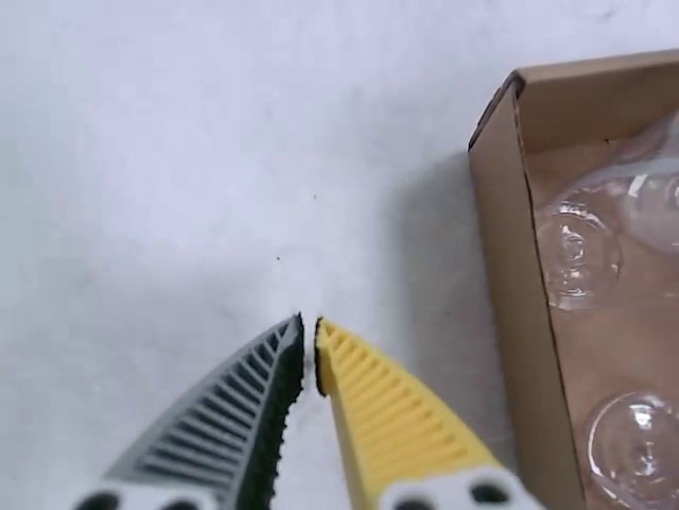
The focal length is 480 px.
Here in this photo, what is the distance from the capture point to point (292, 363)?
113 mm

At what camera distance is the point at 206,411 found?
0.293 feet

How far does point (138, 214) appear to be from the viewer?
6.72 inches

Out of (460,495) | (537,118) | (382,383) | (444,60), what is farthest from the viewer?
(444,60)

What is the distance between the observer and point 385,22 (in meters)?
0.183

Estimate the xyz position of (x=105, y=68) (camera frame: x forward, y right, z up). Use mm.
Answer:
(180, -88, 70)

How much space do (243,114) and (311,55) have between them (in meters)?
0.034

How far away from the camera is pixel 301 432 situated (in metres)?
0.158

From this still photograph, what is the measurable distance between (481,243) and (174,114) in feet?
0.397

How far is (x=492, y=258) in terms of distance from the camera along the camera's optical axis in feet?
0.520

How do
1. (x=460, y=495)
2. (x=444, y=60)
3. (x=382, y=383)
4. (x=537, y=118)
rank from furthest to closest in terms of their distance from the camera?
1. (x=444, y=60)
2. (x=537, y=118)
3. (x=382, y=383)
4. (x=460, y=495)

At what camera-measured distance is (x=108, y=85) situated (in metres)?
0.179

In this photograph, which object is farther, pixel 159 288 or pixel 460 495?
pixel 159 288

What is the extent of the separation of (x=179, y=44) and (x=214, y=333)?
0.109 meters

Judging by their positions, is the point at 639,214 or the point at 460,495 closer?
the point at 460,495

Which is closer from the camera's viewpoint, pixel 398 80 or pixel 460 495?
pixel 460 495

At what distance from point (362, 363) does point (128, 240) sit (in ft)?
0.341

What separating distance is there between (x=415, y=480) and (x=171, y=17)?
183 mm

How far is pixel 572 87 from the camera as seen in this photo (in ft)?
0.427

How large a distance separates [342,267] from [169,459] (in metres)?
0.097

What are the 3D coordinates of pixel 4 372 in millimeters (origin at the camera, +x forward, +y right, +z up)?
(161, -113, -39)

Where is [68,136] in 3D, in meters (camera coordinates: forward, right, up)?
(0.176, -0.100, 0.044)

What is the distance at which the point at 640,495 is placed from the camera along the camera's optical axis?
0.153 meters
